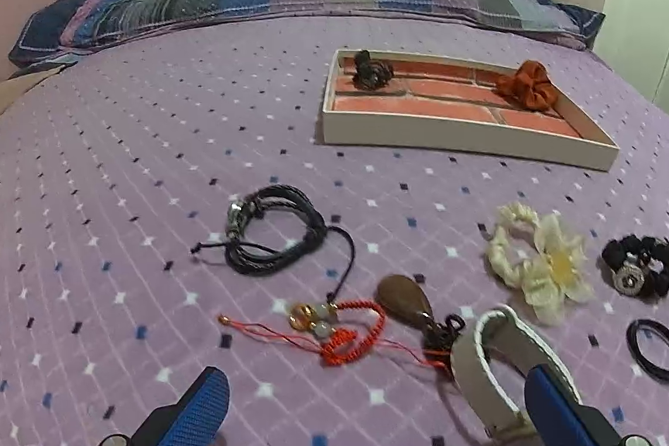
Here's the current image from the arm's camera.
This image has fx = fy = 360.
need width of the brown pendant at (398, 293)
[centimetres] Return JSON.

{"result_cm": 2.3}

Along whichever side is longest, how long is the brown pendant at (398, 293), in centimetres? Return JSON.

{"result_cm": 3.6}

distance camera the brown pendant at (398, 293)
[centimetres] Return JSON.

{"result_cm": 19.6}

